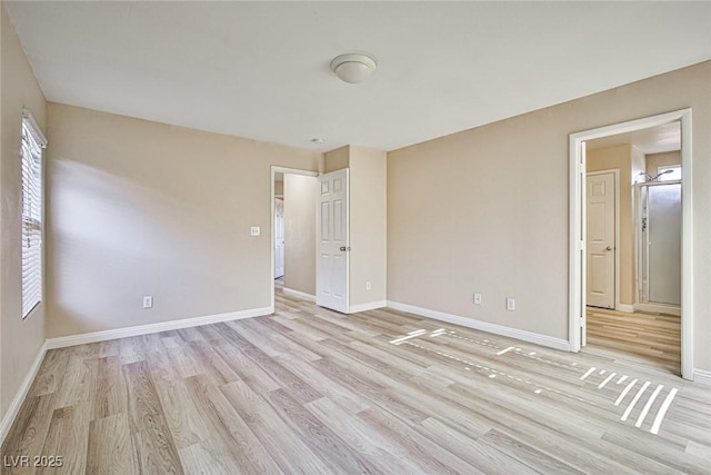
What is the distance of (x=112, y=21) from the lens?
1.99 metres

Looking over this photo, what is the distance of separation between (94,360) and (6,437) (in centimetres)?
122

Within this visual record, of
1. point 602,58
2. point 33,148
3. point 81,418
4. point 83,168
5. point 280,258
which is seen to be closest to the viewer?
point 81,418

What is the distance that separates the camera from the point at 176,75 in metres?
2.64

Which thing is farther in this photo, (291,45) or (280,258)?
(280,258)

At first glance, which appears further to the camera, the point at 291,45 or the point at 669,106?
the point at 669,106

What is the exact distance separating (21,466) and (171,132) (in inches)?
132

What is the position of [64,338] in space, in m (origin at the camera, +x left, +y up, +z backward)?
(2.93, -1.02, -3.30)

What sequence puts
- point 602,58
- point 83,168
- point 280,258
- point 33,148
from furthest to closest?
point 280,258, point 83,168, point 33,148, point 602,58

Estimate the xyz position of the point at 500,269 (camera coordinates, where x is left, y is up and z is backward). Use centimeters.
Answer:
(-165, -37, -372)

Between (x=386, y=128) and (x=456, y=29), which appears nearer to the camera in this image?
(x=456, y=29)

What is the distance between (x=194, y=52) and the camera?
2320 mm

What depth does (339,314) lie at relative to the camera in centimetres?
467

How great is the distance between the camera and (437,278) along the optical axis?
4.39 m

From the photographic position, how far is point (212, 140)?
418 centimetres

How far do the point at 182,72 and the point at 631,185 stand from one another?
5897 millimetres

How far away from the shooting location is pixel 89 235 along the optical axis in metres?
3.42

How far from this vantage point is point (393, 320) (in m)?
4.31

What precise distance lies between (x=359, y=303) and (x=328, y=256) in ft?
2.80

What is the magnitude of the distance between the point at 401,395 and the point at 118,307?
10.5ft

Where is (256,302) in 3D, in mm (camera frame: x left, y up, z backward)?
(1382, -896, -4543)

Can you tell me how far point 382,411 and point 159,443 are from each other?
1288 mm

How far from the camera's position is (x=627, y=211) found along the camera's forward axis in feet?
16.0
